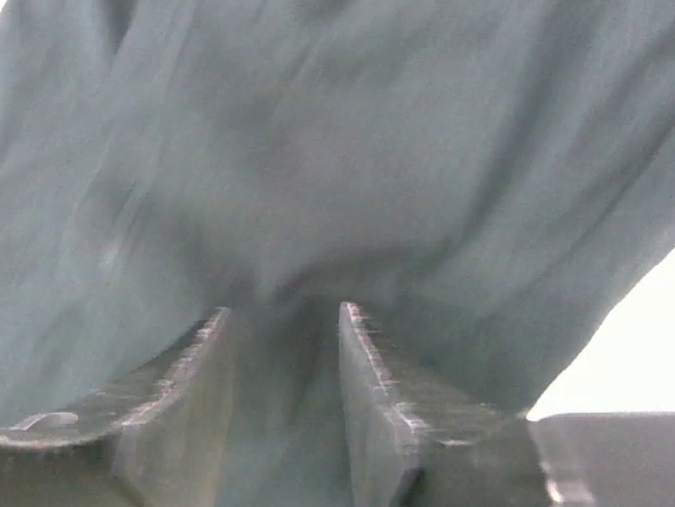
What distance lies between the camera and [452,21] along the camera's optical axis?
0.162m

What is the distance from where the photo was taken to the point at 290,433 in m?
0.176

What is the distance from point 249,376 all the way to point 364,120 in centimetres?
9.0

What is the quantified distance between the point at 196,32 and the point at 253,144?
43 millimetres

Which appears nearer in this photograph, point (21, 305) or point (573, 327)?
point (573, 327)

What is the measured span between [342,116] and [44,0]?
120mm

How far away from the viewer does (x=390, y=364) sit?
0.101m

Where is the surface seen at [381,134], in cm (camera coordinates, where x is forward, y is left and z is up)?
(16.7, -1.3, 3.7)

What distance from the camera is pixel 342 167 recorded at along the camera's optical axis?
0.552 feet

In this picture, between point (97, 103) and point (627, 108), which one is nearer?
point (627, 108)

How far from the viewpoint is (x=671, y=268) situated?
0.162 meters

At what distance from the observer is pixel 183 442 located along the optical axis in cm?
8.8

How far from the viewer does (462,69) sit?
0.163 m

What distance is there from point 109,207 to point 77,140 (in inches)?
1.18

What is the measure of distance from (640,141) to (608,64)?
2.3 cm

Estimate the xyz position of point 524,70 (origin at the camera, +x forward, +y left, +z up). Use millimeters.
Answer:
(159, -54, 53)

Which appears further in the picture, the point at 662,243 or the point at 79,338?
the point at 79,338

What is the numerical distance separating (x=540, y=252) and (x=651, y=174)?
3.8cm

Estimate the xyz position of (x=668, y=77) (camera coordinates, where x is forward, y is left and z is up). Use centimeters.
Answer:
(15.5, -9.3, 4.9)

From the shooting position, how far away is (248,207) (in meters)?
0.171

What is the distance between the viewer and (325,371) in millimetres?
177
